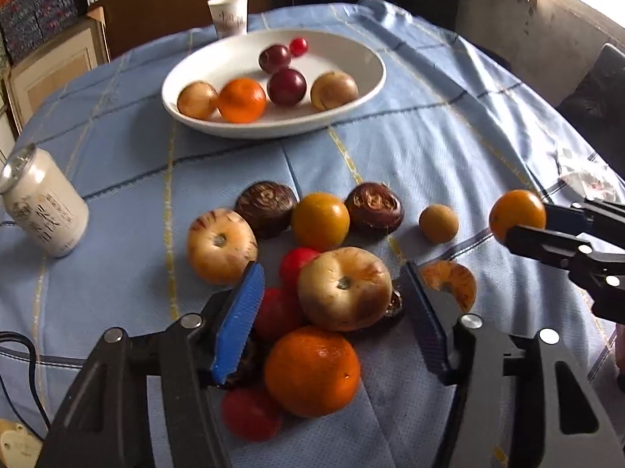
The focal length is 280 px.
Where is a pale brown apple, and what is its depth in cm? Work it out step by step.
Position in the image: (344, 294)
Endpoints: (299, 301), (391, 278)
Apparent span = √((391 - 299)² + (301 - 278)²) = 95 px
Physical span ≈ 4.5 cm
Depth = focal length · physical span / apparent span = 280 · 4.5 / 95 = 13.3 cm
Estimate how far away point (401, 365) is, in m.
0.138
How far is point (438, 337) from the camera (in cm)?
7.0
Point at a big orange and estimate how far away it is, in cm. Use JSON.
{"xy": [311, 371], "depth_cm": 10.4}
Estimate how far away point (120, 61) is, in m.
0.409
